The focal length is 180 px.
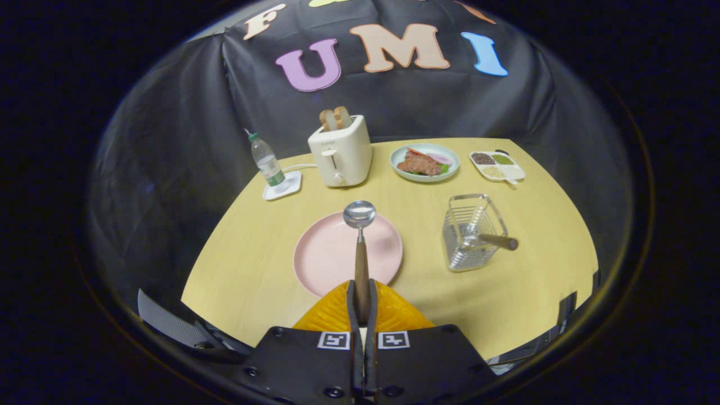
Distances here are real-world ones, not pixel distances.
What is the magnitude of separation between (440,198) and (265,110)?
0.916m

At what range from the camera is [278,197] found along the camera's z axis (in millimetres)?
542

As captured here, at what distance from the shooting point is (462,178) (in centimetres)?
45.6

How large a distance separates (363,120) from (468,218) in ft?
1.452

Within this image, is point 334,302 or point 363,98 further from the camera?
point 363,98

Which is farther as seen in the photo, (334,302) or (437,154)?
(437,154)

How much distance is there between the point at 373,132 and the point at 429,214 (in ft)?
1.922

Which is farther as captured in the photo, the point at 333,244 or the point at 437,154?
the point at 437,154

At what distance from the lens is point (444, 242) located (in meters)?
0.304

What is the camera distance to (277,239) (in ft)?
1.329

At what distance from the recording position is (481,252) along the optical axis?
22.9 centimetres

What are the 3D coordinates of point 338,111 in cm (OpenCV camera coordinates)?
(-6.8, -30.4, 42.9)

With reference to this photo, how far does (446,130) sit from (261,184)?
835 millimetres

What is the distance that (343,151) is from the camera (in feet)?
1.377

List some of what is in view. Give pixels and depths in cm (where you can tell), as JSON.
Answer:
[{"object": "white divided dish", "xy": [498, 164], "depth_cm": 43.9}, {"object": "white toaster", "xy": [340, 152], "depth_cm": 42.1}, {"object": "round yellow table", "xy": [253, 281], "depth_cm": 31.7}, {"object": "wire cutlery holder", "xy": [469, 225]}, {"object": "fork", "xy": [498, 241], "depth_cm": 15.5}, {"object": "spoon", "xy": [360, 225], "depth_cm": 23.0}]

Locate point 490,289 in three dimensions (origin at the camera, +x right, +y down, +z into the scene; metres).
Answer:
(0.212, 0.154, 0.225)

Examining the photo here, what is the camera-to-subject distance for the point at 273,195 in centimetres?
55.0

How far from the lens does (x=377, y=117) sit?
2.371 feet
